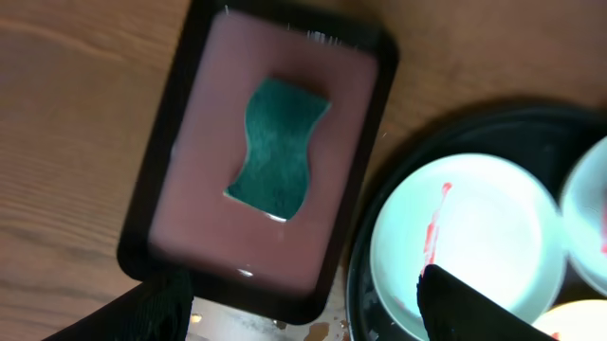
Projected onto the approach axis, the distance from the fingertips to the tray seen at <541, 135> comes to twenty-two centimetres.
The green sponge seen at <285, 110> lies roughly twenty centimetres from the fingertips.
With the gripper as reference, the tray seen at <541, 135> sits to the right.
